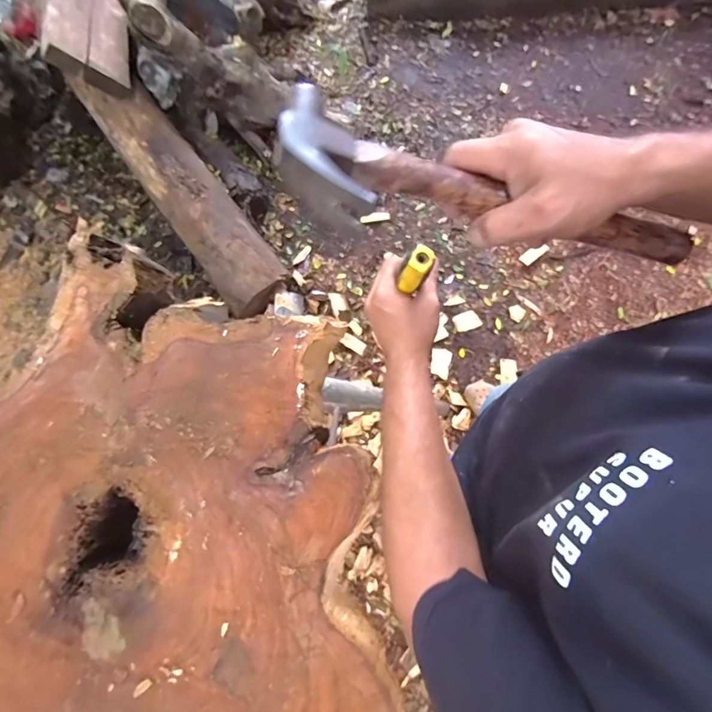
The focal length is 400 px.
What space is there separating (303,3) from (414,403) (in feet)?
6.764

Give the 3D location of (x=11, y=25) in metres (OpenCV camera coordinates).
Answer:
(-1.093, -1.049, 1.280)

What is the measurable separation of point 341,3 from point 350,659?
235.8 centimetres

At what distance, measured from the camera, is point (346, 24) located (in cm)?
176.6

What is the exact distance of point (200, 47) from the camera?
1.322 metres

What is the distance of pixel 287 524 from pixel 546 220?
16.98 inches

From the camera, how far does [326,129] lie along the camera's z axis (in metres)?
0.260

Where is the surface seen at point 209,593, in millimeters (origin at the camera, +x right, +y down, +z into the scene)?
(-177, 287, 488)

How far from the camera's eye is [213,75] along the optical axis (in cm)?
139.2

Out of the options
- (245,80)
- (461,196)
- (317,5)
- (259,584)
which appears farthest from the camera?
(317,5)

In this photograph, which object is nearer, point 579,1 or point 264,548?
point 264,548

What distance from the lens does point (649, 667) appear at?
0.160m

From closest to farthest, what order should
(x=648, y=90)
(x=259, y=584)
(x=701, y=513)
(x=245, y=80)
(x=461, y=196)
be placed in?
1. (x=701, y=513)
2. (x=461, y=196)
3. (x=259, y=584)
4. (x=245, y=80)
5. (x=648, y=90)

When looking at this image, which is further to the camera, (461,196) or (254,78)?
(254,78)

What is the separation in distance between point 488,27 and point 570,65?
0.383m

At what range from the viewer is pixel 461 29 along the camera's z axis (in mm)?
1730

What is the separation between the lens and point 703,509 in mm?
175

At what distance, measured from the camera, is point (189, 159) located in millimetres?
1421

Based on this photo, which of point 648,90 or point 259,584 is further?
point 648,90

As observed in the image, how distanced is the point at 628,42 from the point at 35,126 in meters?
2.634

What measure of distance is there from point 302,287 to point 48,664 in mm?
1197

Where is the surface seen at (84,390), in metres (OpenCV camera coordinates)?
(-0.378, 0.048, 0.563)

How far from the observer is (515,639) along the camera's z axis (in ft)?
0.869
